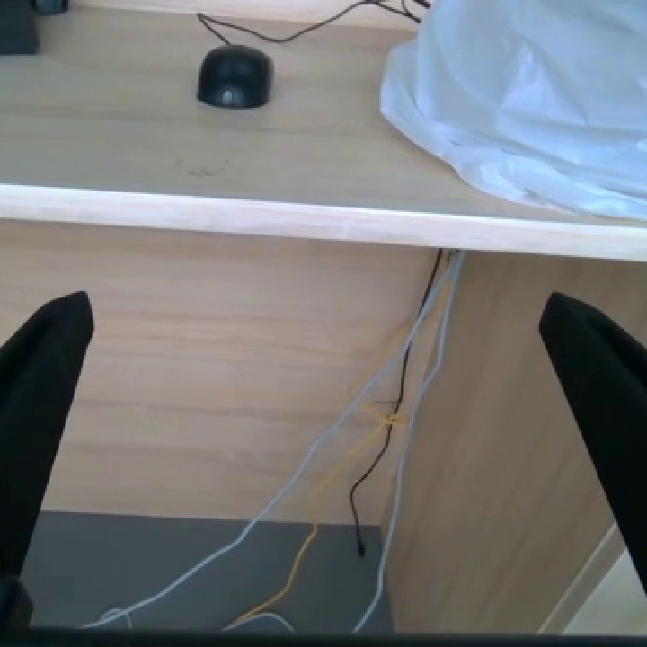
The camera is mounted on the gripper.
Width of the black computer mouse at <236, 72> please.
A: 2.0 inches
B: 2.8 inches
A: 2.0 inches
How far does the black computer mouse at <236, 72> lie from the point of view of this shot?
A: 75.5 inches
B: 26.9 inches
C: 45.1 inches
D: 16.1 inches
D: 16.1 inches
